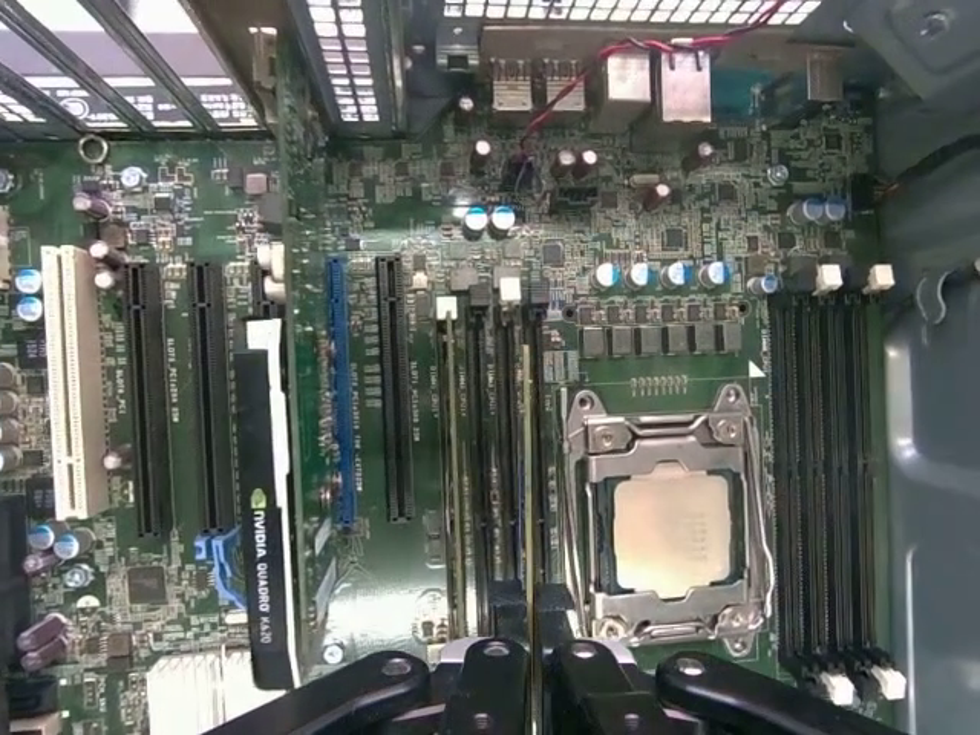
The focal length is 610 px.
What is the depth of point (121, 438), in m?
0.20
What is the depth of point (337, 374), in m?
0.20
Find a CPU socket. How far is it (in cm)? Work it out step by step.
Pixel: (671, 565)
Edges: (662, 415), (672, 640)
Apparent size = sqrt((672 - 662)^2 + (640 - 415)^2) = 225 px
Physical size ≈ 8.2 cm
Depth = focal length * physical size / apparent size = 610 * 8.2 / 225 = 22.2 cm
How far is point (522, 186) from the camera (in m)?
0.21
